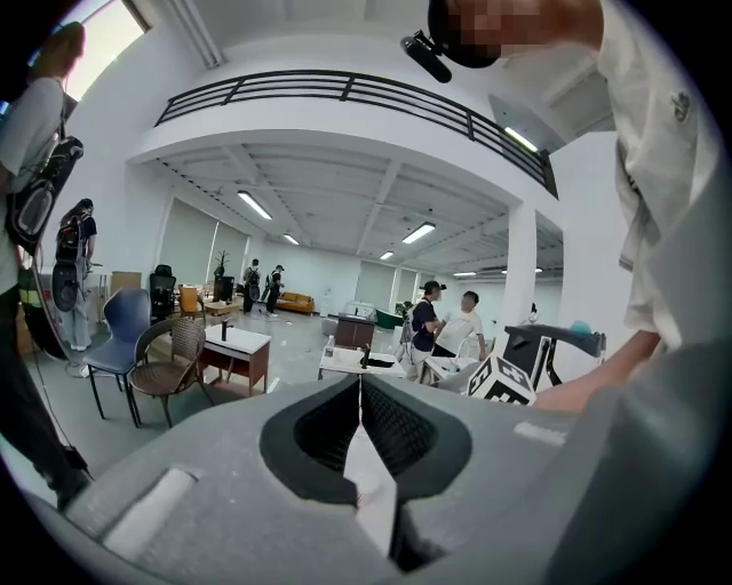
- the spot at (463, 313) distance to camera (centimetres): 235
- the spot at (475, 264) → the spot at (430, 162) length (centimetres): 406
- distance camera to the spot at (383, 150) (centimetres): 135
- depth reading for the spot at (475, 264) (centimetres): 445
- measured depth of the spot at (253, 328) (centimetres): 369
- distance from the spot at (406, 162) to the spot at (304, 362) (centimetres): 318
